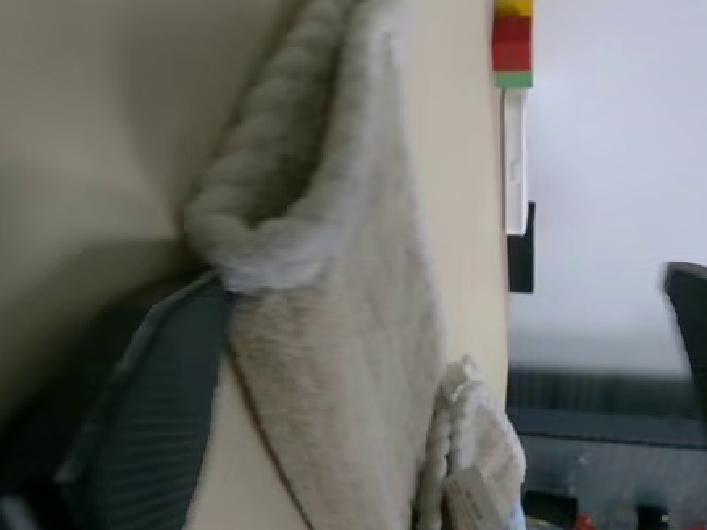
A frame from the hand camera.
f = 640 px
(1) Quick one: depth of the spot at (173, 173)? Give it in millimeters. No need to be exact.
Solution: 90 mm
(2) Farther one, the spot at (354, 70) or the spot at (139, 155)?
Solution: the spot at (354, 70)
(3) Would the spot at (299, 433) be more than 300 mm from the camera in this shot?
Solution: no
